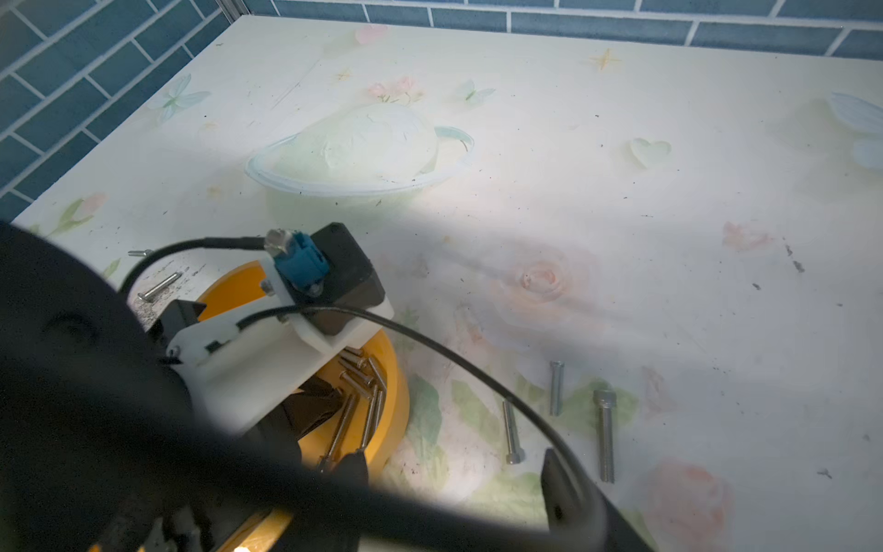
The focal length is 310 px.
If the gripper moves 39 mm in the direction it points, is it still short of the silver-grey metal screw at (605, 395), or not? True or false?
Answer: True
left/right distance from the fingertips to the silver-grey metal screw at (605, 395)
Answer: 101 mm right, roughly.
